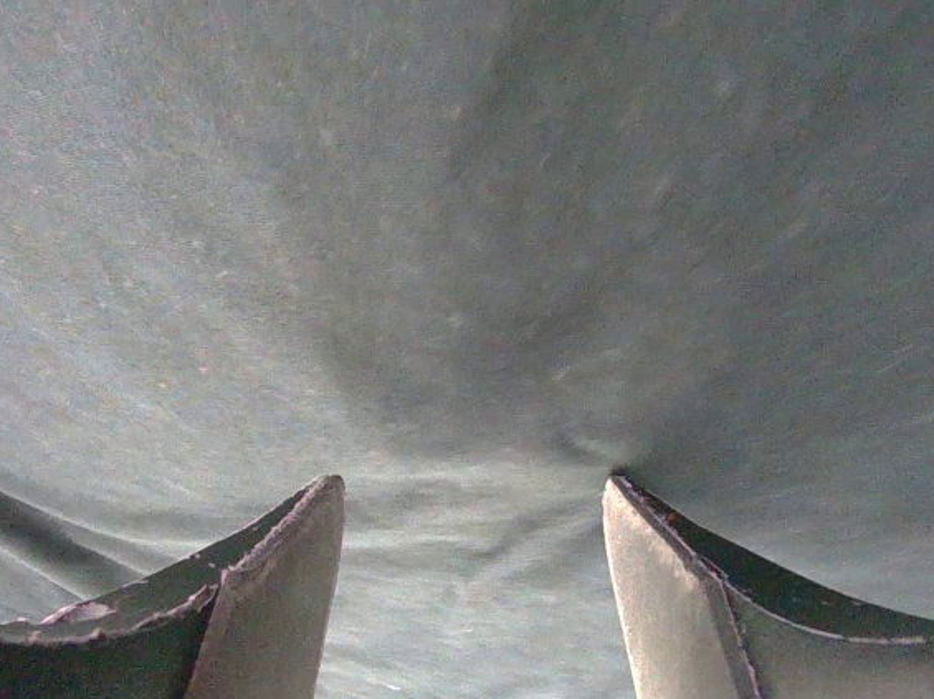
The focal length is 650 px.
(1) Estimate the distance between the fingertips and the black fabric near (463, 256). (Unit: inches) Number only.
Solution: 2.1
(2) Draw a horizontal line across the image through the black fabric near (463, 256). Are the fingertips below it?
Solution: yes
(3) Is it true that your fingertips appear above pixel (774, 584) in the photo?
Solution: yes
